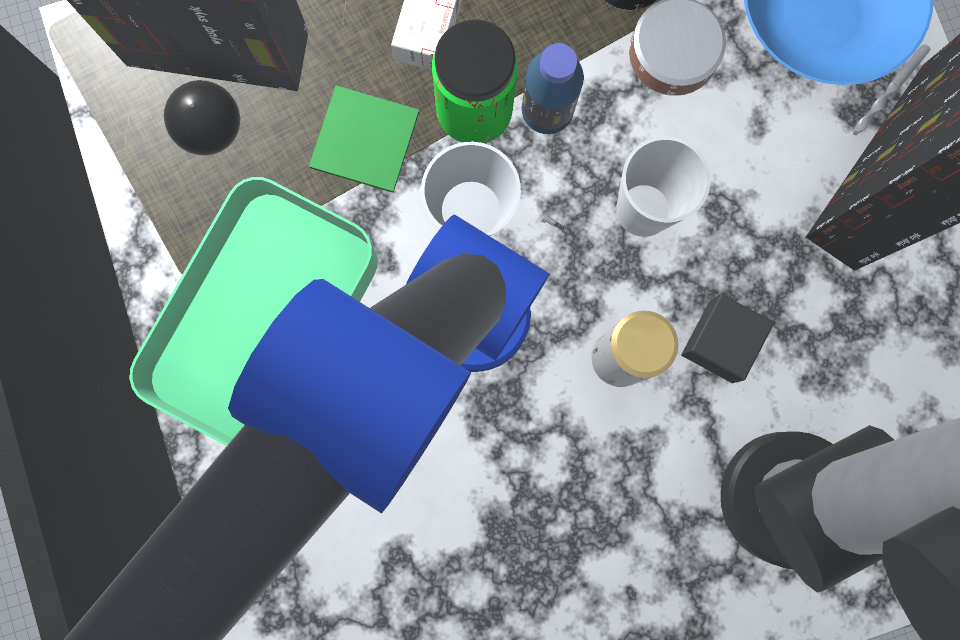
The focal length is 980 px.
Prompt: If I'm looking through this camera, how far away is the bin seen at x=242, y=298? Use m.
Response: 0.898

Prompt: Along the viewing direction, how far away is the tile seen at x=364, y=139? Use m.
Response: 0.914

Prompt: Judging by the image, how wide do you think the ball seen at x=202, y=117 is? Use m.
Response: 0.064

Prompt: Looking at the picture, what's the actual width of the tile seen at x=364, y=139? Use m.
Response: 0.081

